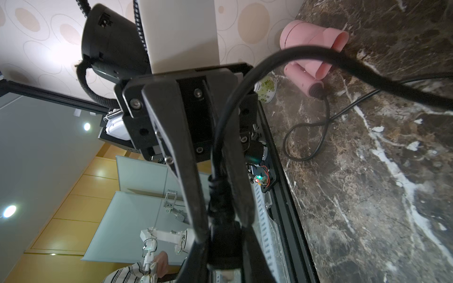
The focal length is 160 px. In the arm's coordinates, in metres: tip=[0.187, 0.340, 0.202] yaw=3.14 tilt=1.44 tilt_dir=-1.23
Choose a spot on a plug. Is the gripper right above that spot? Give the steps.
Plug: at (222, 230)
Where the gripper would land: (425, 255)
Offset right in the image ≈ 0.016 m (as if seen from straight overhead; perspective puts the point's pixel left of the landing spot)
Offset up in the image ≈ -0.004 m
Image right, in the arm's axes = (cos(yaw), sin(yaw)) = (cos(3.14), sin(3.14)) = (-1.000, 0.002)
Image up, in the arm's axes = (-sin(yaw), cos(yaw)) = (-0.002, -1.000)
Move = offset right × image right + offset up × image up = 0.016 × (-1.000, 0.002) + (-0.004) × (-0.002, -1.000) = (-0.016, 0.004) m
Goal = tip + move = (0.187, 0.340) + (-0.016, 0.004) = (0.171, 0.344) m
Length of the move = √((-0.016)² + 0.004²) = 0.016 m
Lined up (within 0.02 m)? 0.016 < 0.02, so yes
